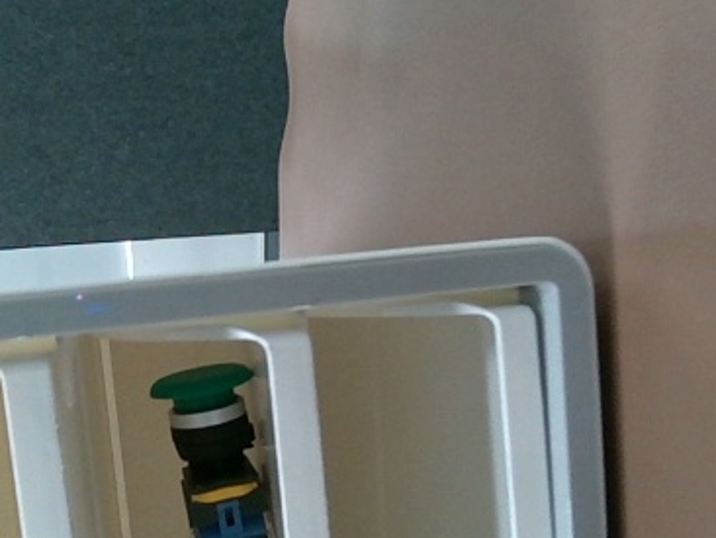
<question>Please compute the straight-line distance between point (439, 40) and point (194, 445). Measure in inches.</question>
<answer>Roughly 7.5in.</answer>
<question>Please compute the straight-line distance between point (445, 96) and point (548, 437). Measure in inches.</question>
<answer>Roughly 6.1in.</answer>
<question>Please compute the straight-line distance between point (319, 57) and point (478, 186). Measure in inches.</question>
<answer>Roughly 9.1in.</answer>
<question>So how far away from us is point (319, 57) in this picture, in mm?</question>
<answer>Roughly 492mm.</answer>
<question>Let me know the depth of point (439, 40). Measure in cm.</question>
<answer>Roughly 32.3cm.</answer>
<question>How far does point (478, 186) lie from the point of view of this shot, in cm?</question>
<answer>Roughly 29.7cm.</answer>
